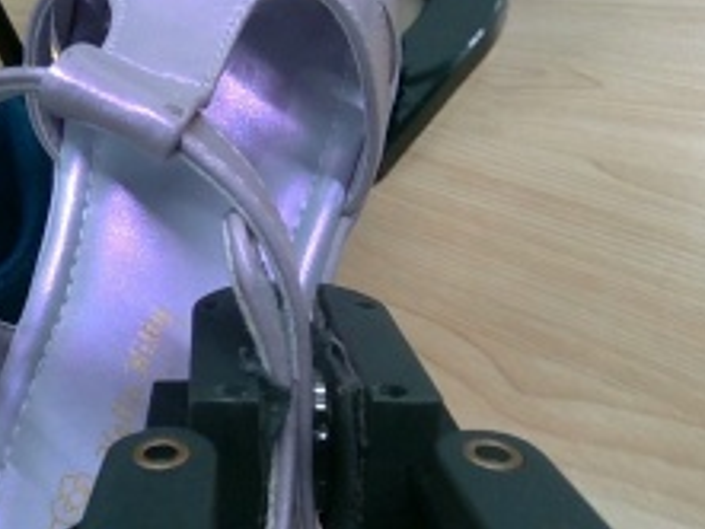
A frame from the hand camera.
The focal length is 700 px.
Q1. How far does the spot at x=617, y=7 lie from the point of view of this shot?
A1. 0.366 m

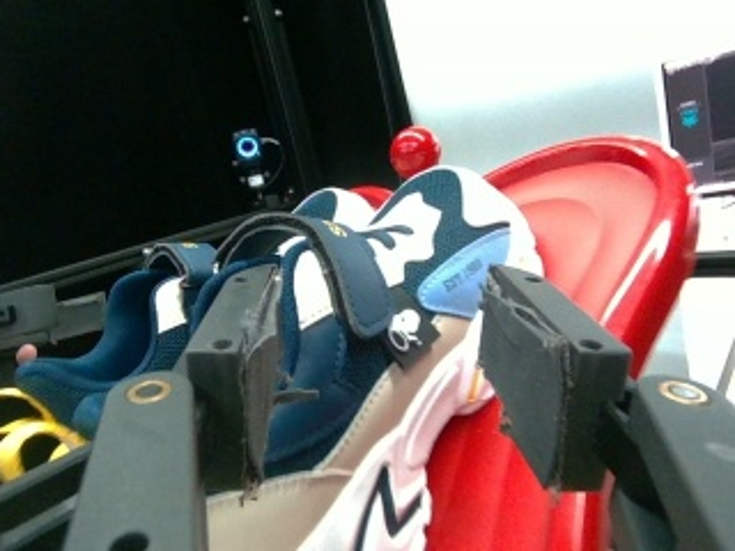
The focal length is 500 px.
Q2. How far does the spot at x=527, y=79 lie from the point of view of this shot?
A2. 1.491 m

